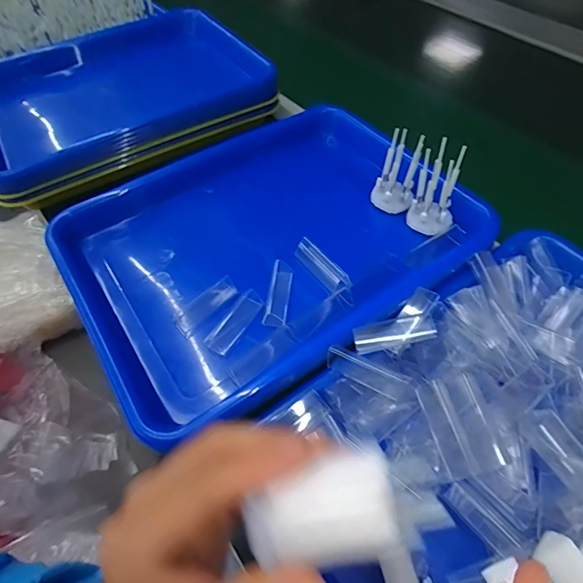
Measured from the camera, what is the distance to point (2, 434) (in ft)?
2.16

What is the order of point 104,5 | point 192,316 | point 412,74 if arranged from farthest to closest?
point 412,74 → point 104,5 → point 192,316

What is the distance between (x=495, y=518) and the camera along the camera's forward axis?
23.2cm

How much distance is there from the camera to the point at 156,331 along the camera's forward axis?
12.94 inches

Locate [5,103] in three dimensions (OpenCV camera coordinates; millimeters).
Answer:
(-345, -226, 494)

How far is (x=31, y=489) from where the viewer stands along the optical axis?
2.204 ft

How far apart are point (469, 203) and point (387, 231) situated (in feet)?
0.24

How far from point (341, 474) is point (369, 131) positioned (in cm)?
41.8

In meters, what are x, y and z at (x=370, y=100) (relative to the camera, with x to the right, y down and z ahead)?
(0.288, -0.700, 1.500)

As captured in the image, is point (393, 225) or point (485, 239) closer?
point (485, 239)

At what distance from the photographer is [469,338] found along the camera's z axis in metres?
0.28

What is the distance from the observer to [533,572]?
129 mm

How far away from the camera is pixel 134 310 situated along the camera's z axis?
0.34m

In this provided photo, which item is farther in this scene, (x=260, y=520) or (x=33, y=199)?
(x=33, y=199)

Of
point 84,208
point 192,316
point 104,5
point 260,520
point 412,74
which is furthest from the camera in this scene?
point 412,74

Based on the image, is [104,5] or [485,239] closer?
[485,239]

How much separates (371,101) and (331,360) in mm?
1435

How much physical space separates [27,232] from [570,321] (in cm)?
114.9

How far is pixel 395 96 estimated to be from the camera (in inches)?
55.80

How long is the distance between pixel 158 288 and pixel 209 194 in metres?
0.13

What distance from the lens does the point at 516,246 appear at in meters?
0.36

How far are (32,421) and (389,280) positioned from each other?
66.7 centimetres

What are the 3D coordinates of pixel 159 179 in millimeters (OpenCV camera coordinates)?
(-127, -108, 394)
